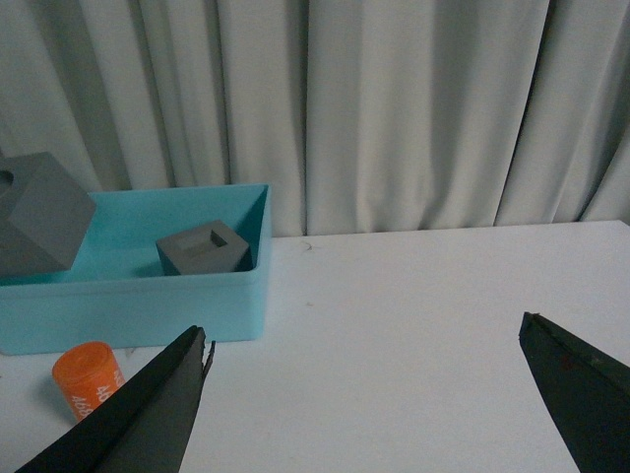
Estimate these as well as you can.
1. Depth estimate for the point at (439, 198), please.
63.7 cm
2. Next, the distance between the point at (108, 48) and the point at (439, 198).
51.4 cm
3. Compare the depth of the point at (365, 349) and the point at (260, 119). Which is farther?
The point at (260, 119)
